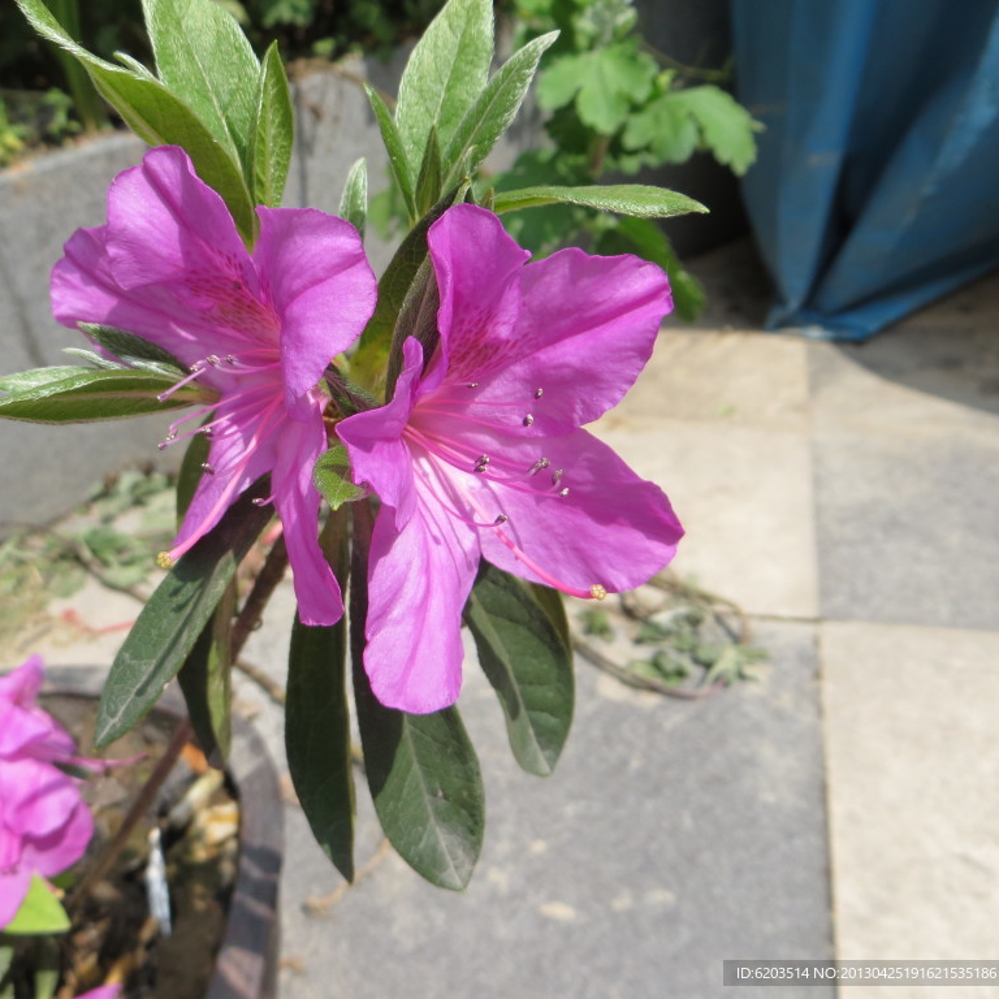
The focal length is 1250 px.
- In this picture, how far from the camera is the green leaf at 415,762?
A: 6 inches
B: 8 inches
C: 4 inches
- B: 8 inches
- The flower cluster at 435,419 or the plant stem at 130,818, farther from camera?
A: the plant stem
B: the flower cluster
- A: the plant stem
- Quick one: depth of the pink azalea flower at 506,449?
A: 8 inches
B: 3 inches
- A: 8 inches
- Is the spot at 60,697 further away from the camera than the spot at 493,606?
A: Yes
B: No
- A: Yes
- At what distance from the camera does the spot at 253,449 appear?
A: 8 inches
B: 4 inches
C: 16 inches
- A: 8 inches
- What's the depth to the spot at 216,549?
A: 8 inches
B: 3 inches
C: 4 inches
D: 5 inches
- A: 8 inches
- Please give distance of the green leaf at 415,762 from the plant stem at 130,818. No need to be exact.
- 3 inches
